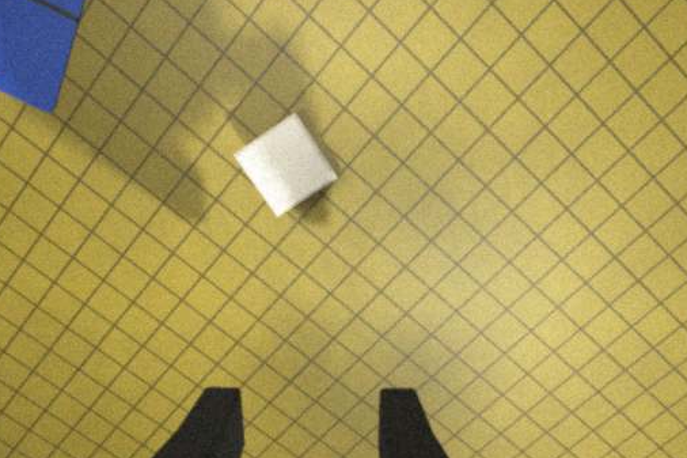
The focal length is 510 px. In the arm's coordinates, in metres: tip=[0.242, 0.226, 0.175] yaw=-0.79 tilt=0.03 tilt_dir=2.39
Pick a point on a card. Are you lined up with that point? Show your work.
Card: pixel (4, 10)
Where the gripper would land: (331, 289)
Offset right in the image ≈ -0.114 m
Offset up in the image ≈ 0.103 m
Image right, in the arm's axes = (cos(yaw), sin(yaw)) = (cos(-0.79), sin(-0.79)) = (0.704, -0.710)
Image up, in the arm's axes = (-sin(yaw), cos(yaw)) = (0.710, 0.704)
Move = offset right * image right + offset up * image up = -0.114 * (0.704, -0.710) + 0.103 * (0.710, 0.704) = (-0.007, 0.153) m
New position = tip + move = (0.242, 0.226) + (-0.007, 0.153) = (0.235, 0.379) m
Distance to move = sqrt((-0.007)^2 + 0.153^2) = 0.153 m
Lined up (within 0.02 m)? 0.153 >= 0.02, so no
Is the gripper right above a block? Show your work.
Block: pixel (289, 162)
Where the gripper would land: (331, 289)
Offset right in the image ≈ -0.012 m
Offset up in the image ≈ 0.056 m
Image right, in the arm's axes = (cos(yaw), sin(yaw)) = (cos(-0.79), sin(-0.79)) = (0.704, -0.710)
Image up, in the arm's axes = (-sin(yaw), cos(yaw)) = (0.710, 0.704)
Move = offset right * image right + offset up * image up = -0.012 * (0.704, -0.710) + 0.056 * (0.710, 0.704) = (0.031, 0.048) m
New position = tip + move = (0.242, 0.226) + (0.031, 0.048) = (0.273, 0.274) m
Distance to move = sqrt(0.031^2 + 0.048^2) = 0.057 m
Lined up (within 0.02 m)? 0.057 >= 0.02, so no
